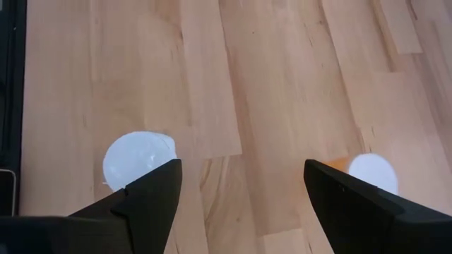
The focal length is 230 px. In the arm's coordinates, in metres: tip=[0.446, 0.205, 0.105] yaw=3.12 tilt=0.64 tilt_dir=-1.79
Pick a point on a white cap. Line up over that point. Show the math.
White cap: at (138, 159)
Spot straight below the gripper: (219, 178)
Gap right in the picture ~ -0.057 m
Gap up in the picture ~ 0.007 m
Picture right, in the arm's axes = (cos(yaw), sin(yaw)) = (cos(3.12), sin(3.12)) = (-1.000, 0.022)
Picture up, in the arm's axes = (-sin(yaw), cos(yaw)) = (-0.022, -1.000)
Move = gap right * picture right + gap up * picture up = -0.057 * (-1.000, 0.022) + 0.007 * (-0.022, -1.000) = (0.057, -0.008) m
Target = tip + move = (0.446, 0.205) + (0.057, -0.008) = (0.503, 0.197) m
Length of the move = sqrt(0.057**2 + (-0.008)**2) = 0.058 m
Lined up before the move (within 0.02 m)? 0.058 >= 0.02, so no
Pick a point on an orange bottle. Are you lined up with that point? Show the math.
Orange bottle: at (373, 173)
Spot straight below the gripper: (219, 178)
Gap right in the picture ~ 0.113 m
Gap up in the picture ~ 0.002 m
Picture right, in the arm's axes = (cos(yaw), sin(yaw)) = (cos(3.12), sin(3.12)) = (-1.000, 0.022)
Picture up, in the arm's axes = (-sin(yaw), cos(yaw)) = (-0.022, -1.000)
Move = gap right * picture right + gap up * picture up = 0.113 * (-1.000, 0.022) + 0.002 * (-0.022, -1.000) = (-0.113, 0.000) m
Target = tip + move = (0.446, 0.205) + (-0.113, 0.000) = (0.333, 0.205) m
Length of the move = sqrt((-0.113)**2 + 0.000**2) = 0.113 m
Lined up (within 0.02 m)? 0.113 >= 0.02, so no
